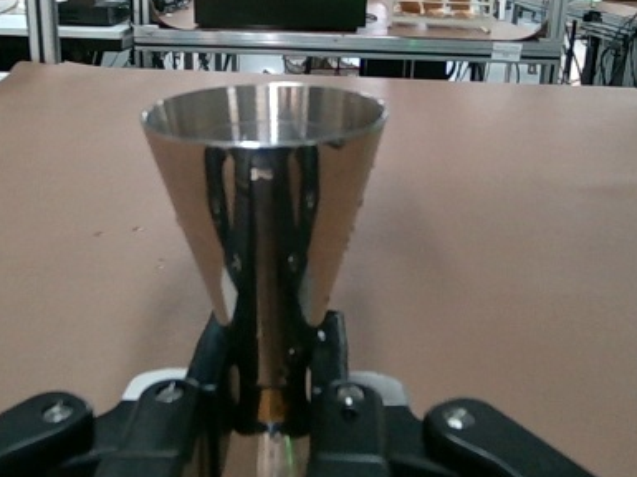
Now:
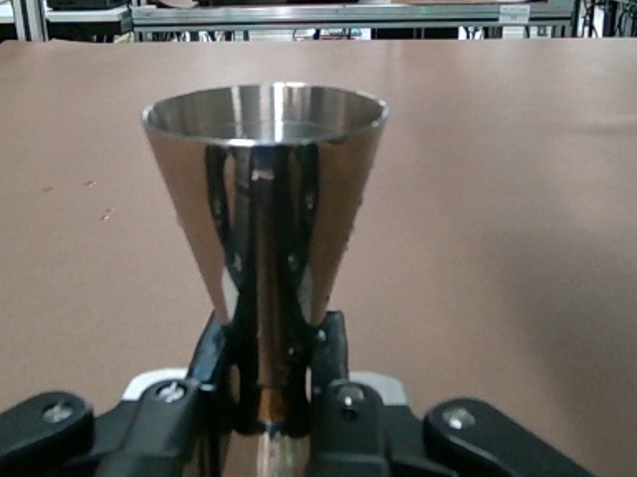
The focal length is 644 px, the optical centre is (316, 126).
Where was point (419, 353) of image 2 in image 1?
hidden
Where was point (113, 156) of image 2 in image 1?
[150, 198]
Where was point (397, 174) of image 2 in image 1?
[423, 230]
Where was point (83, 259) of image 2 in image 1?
[146, 309]
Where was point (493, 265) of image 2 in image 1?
[523, 329]
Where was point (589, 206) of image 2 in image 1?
[602, 270]
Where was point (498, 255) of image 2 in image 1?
[526, 319]
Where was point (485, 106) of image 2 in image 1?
[494, 158]
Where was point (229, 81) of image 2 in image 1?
hidden
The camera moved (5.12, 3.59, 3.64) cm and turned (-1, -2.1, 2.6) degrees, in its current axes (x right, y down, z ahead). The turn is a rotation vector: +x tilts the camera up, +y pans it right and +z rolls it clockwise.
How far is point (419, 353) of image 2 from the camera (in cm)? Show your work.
Match in image 1: hidden, so can't triangulate
Depth by eye ~ 29.4 cm
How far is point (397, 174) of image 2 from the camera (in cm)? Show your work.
Match in image 1: (423, 230)
Lens distortion: small
With the camera's turn undone = (423, 230) rotated by (1, 2.1, -2.6) degrees = (451, 214)
Parallax in x = 451 - 397 = 54 px
Pixels from centre = 451 - 316 = 135 px
Depth = (focal length * move right - pixels from centre * move ahead) / parallax = (644 * 5.12 - 135 * 3.64) / 54 = (3297.28 - 491.4) / 54 = 2805.88 / 54 = 52.0 cm
